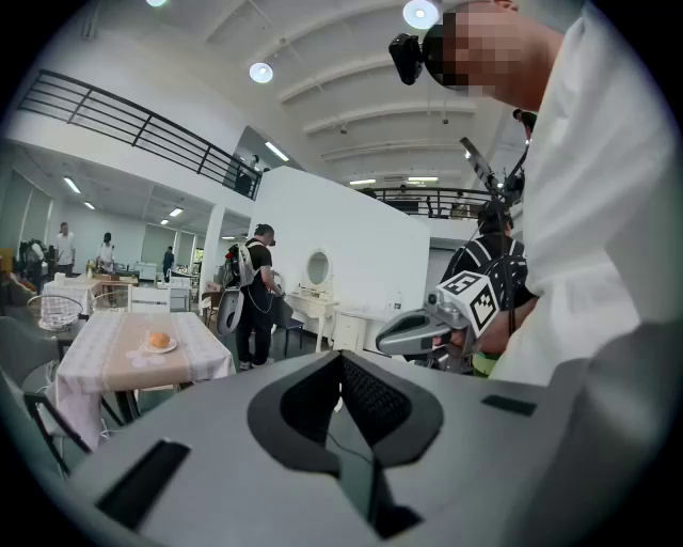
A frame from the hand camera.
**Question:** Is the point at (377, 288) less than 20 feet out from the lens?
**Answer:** Yes

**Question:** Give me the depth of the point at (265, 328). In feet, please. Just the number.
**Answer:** 5

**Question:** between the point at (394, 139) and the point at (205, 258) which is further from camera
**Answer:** point at (394, 139)

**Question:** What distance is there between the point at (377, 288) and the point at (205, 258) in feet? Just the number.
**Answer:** 11

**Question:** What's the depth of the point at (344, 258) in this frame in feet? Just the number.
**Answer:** 9

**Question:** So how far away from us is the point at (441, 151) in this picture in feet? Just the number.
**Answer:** 14

